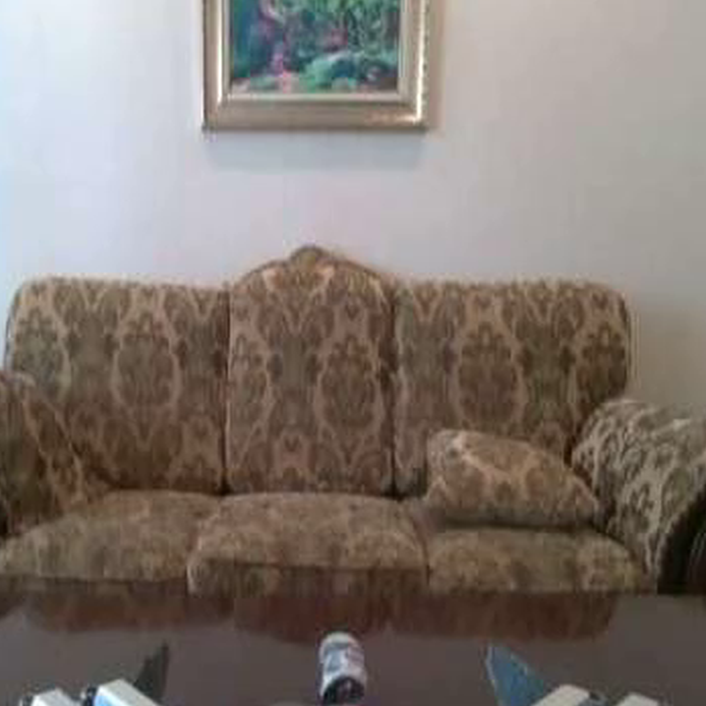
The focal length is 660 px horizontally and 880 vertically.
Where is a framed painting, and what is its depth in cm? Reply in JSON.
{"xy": [316, 29], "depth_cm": 232.4}
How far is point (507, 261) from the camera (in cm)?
238.4
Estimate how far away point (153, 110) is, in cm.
239.0
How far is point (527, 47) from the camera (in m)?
2.309
